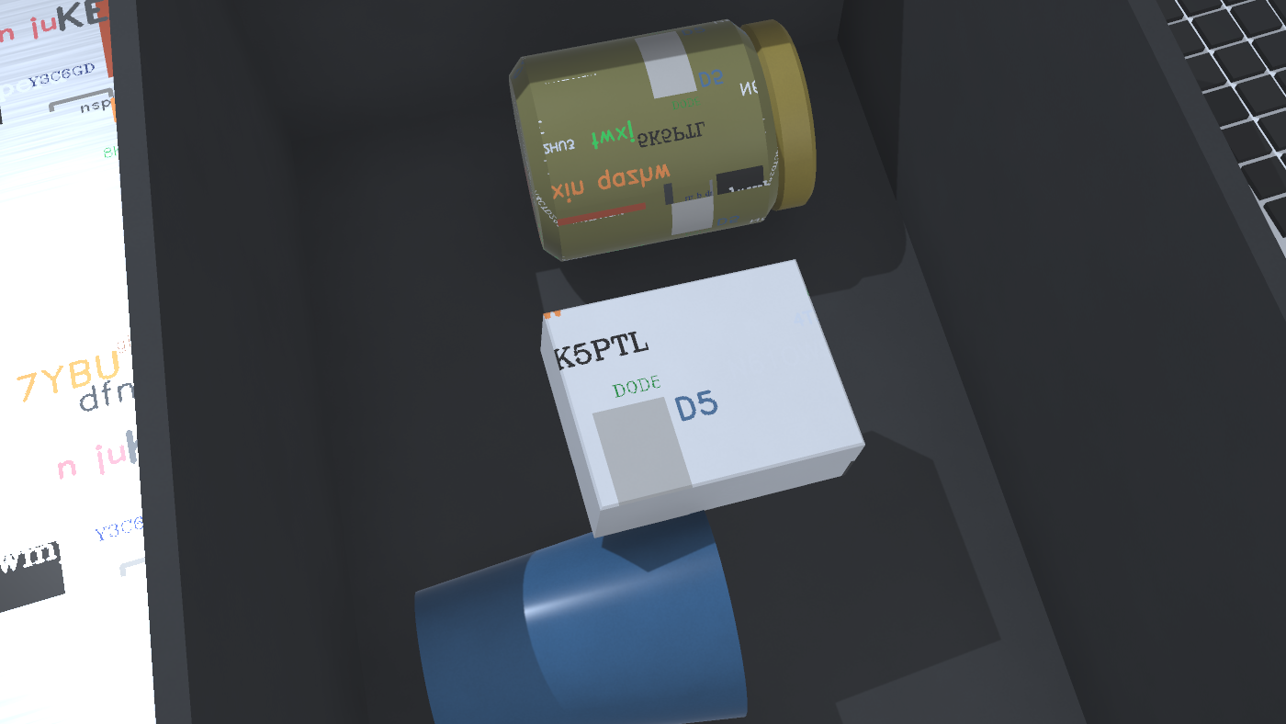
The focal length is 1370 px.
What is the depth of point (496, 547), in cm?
51.2
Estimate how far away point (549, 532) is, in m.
0.514
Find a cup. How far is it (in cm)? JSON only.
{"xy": [588, 634], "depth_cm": 42.7}
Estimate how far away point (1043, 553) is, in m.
0.489
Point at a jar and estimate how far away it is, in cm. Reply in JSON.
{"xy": [663, 135], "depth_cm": 50.4}
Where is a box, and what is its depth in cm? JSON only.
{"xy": [697, 396], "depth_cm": 43.4}
